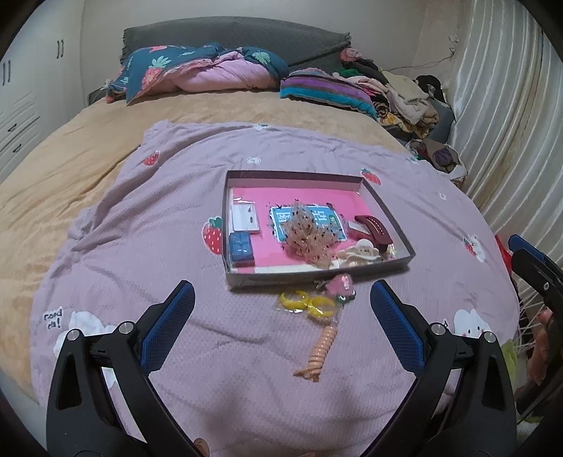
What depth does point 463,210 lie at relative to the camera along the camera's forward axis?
524mm

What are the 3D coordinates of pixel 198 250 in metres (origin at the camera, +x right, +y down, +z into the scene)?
(-0.121, 0.038, 0.304)

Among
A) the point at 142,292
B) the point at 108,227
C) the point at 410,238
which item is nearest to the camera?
the point at 142,292

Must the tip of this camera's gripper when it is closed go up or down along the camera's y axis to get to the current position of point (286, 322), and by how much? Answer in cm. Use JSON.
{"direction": "down", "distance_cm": 8.7}

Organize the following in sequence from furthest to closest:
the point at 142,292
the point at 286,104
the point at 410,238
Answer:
the point at 286,104, the point at 410,238, the point at 142,292

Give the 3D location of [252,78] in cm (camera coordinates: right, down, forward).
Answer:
(-17.0, -85.1, 105.7)

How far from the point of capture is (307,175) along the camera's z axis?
44.2cm

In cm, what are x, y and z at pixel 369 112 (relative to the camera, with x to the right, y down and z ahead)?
(55.4, -69.7, 114.7)

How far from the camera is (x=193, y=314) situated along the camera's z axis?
0.233 meters

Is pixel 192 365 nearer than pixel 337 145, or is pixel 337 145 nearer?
pixel 192 365

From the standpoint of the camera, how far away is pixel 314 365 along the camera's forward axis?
0.204 metres

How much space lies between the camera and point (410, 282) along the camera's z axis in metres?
0.317

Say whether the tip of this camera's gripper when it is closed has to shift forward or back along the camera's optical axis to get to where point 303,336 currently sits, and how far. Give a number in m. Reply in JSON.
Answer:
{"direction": "forward", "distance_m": 0.108}

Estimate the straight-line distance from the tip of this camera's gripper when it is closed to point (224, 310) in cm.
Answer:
15.3

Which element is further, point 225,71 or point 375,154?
point 225,71

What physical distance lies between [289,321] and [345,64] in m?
2.129

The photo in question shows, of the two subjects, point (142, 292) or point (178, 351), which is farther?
point (142, 292)

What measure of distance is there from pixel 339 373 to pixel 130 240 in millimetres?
358

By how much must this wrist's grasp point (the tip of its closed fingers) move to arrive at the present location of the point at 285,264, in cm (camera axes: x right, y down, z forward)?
(0.6, 2.3, 18.0)

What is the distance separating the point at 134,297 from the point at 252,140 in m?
0.487

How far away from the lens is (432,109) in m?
1.407

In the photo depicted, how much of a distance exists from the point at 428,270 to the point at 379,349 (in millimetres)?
202

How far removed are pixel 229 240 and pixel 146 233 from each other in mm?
148

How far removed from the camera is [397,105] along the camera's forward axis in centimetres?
141.8

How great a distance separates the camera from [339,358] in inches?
8.74

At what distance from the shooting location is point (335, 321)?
0.847 ft

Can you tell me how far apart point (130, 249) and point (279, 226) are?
24.9 centimetres
